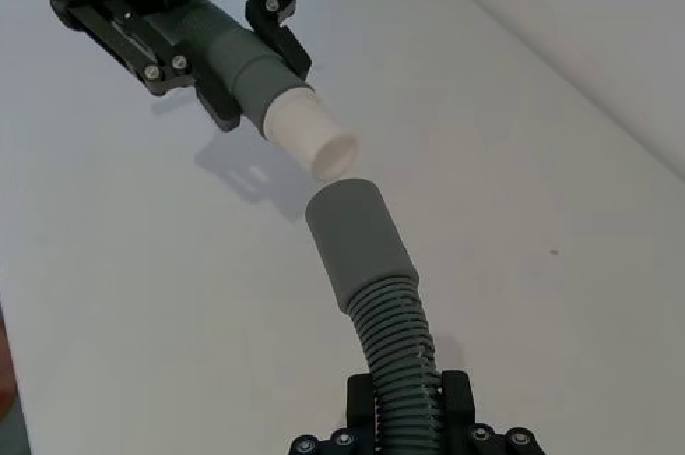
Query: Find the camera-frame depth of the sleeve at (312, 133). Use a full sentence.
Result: Relative to the camera, the sleeve at (312, 133) sits at a depth of 19.1 centimetres.
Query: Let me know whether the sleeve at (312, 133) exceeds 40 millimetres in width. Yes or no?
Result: No.
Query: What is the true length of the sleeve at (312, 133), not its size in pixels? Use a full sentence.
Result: A ruler laid along the sleeve at (312, 133) would read about 3.5 centimetres.
